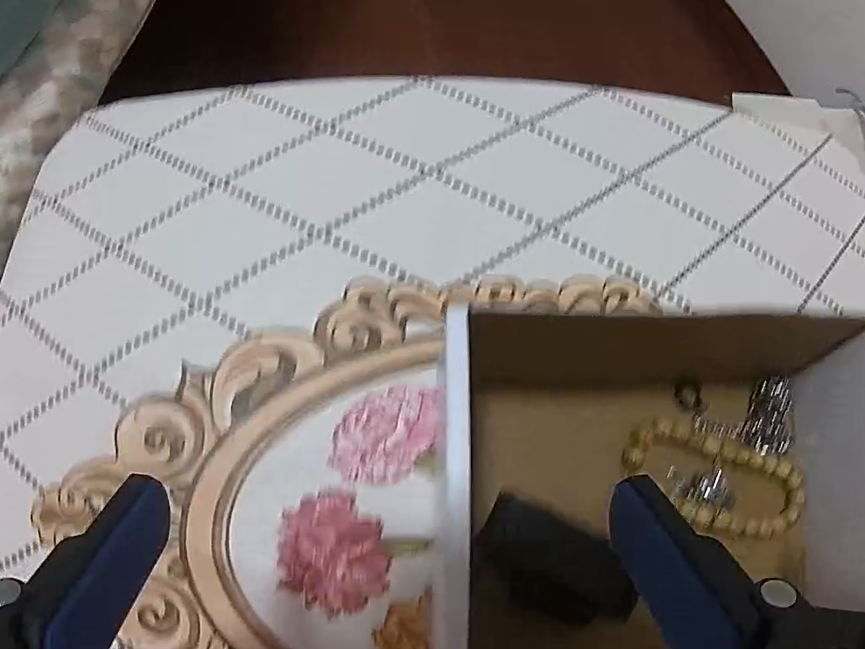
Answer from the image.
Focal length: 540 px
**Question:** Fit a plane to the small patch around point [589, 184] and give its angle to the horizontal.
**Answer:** approximately 0 degrees

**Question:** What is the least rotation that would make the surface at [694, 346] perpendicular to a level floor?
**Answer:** approximately 3 degrees

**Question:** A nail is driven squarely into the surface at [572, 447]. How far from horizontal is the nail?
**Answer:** approximately 89 degrees

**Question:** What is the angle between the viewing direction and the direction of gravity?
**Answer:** approximately 23 degrees

